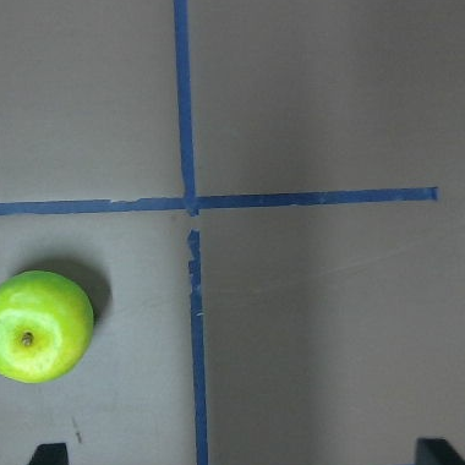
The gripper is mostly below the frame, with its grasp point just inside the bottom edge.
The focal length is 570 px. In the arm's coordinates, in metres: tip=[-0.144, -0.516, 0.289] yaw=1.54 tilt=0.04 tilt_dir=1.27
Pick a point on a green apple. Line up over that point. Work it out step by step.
Green apple: pixel (34, 333)
Going straight down, the gripper lands at: (200, 276)
Gap right in the image ≈ -0.117 m
Gap up in the image ≈ -0.027 m
Image right, in the arm's axes = (cos(yaw), sin(yaw)) = (cos(1.54), sin(1.54)) = (0.031, 1.000)
Image up, in the arm's axes = (-sin(yaw), cos(yaw)) = (-1.000, 0.031)
Move = gap right · image right + gap up · image up = -0.117 · (0.031, 1.000) + (-0.027) · (-1.000, 0.031) = (0.023, -0.118) m
Target = tip + move = (-0.144, -0.516) + (0.023, -0.118) = (-0.121, -0.634) m
Length of the move = √(0.023² + (-0.118)²) = 0.120 m
Lined up before the move (within 0.02 m)? 0.120 ≥ 0.02, so no
